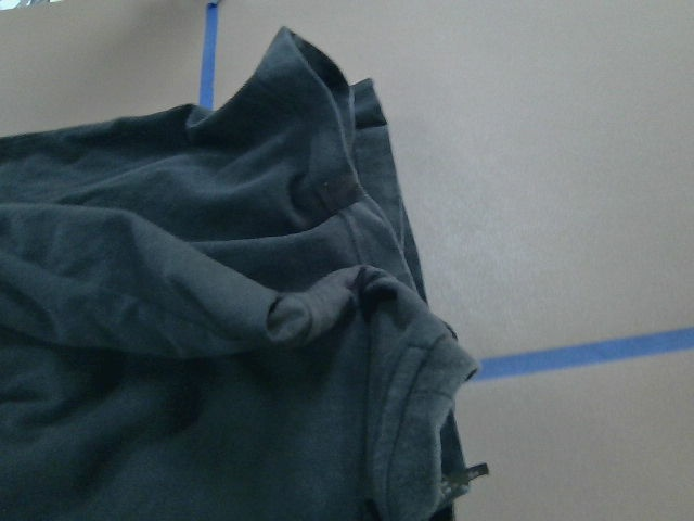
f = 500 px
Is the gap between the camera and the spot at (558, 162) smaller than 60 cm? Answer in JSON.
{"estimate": true}
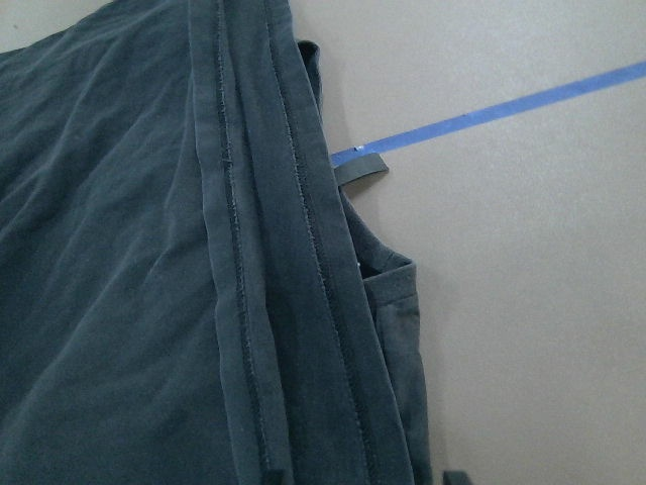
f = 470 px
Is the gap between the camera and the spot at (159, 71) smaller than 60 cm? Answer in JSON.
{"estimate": true}
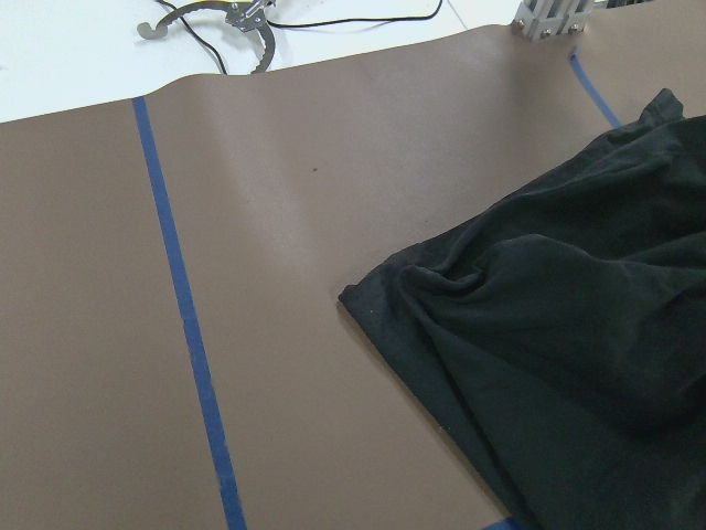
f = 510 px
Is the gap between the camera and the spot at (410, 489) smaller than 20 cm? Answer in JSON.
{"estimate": false}
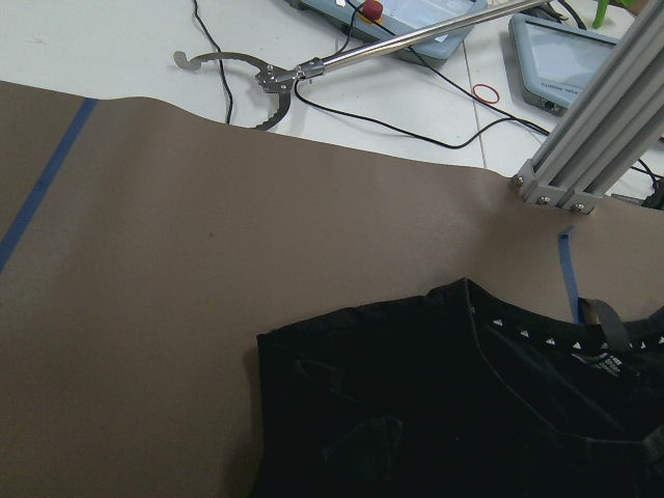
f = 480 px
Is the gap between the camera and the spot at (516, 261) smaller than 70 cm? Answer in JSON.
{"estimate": true}
